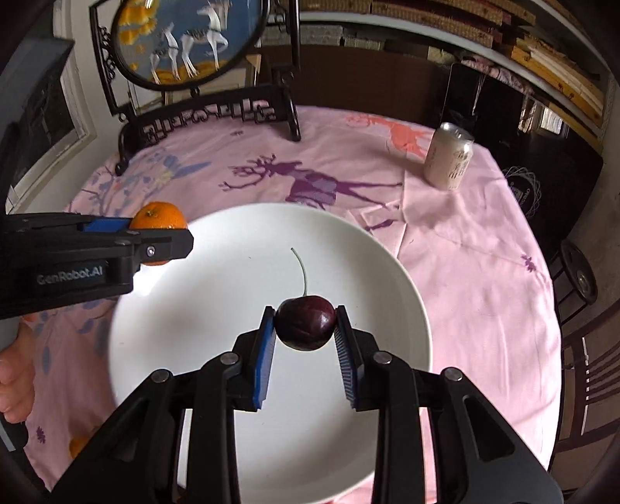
[INFO] the plate seen at 217,310 minus the mandarin seen at 157,216 depth: 64 millimeters.
[INFO] the dark red cherry seen at 305,322 camera distance: 105 millimeters.
[INFO] closer: the spot at pixel 209,390 or the spot at pixel 369,102: The spot at pixel 209,390.
[INFO] depth reading for the spot at pixel 463,159: 258 millimeters.
[INFO] sensor-to-spot at pixel 123,131 distance: 337 millimeters.
